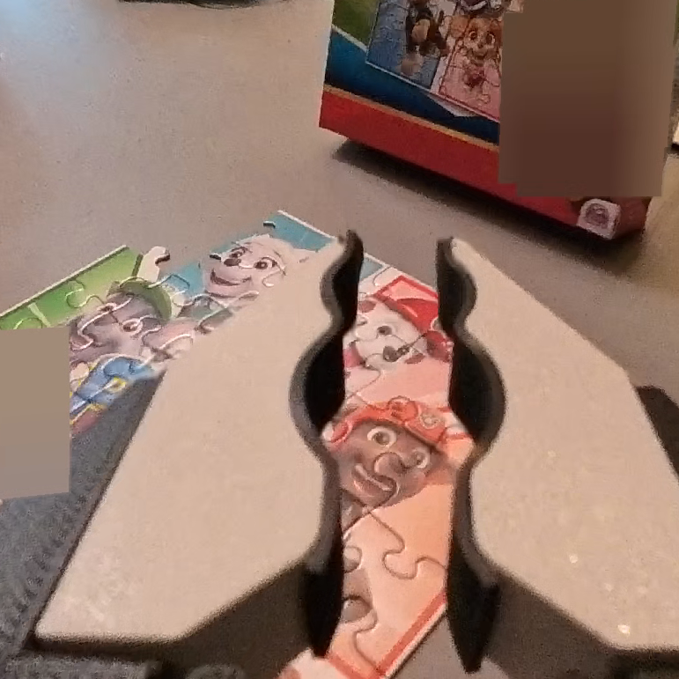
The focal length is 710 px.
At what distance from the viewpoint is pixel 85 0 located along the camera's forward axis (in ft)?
2.068

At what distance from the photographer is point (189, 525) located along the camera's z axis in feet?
0.253

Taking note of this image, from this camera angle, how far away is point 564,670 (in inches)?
2.67

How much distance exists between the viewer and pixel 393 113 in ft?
1.161

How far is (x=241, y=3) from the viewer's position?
1.942ft

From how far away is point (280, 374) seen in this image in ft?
0.317

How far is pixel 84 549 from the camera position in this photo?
0.248 ft

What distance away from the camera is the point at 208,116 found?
446 millimetres

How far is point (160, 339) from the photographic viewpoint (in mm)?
303
